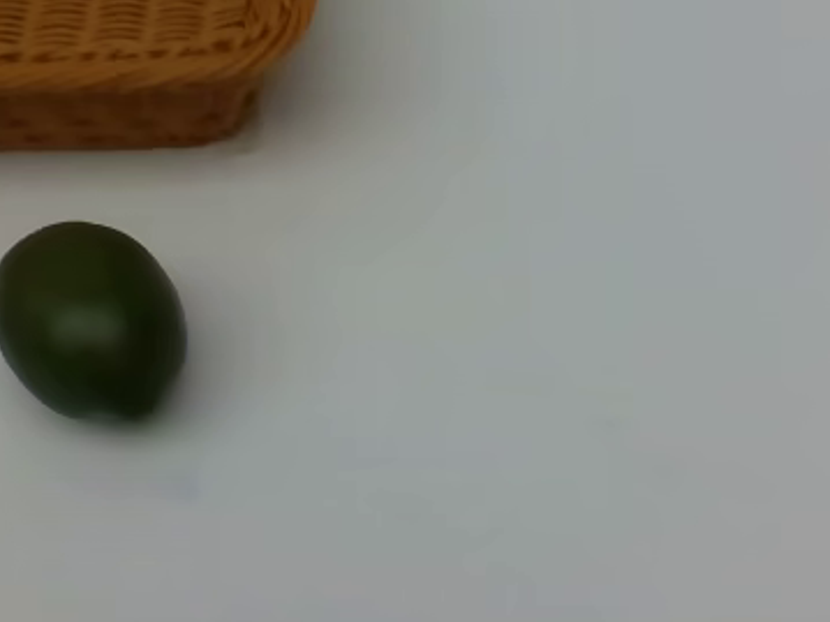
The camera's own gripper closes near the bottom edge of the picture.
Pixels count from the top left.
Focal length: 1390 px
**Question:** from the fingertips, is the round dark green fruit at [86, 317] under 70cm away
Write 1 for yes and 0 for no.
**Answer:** 1

